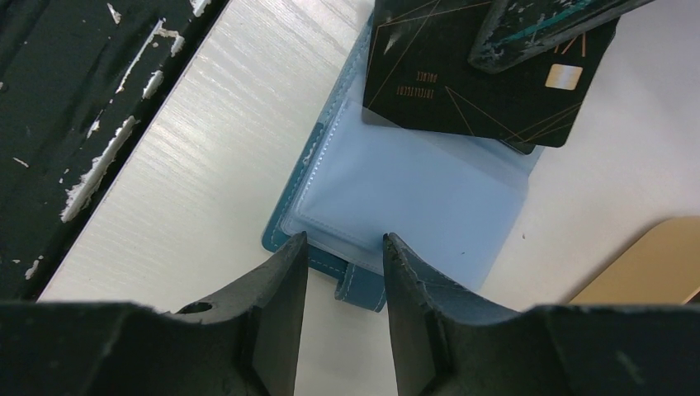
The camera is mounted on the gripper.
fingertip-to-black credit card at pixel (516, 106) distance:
90 millimeters
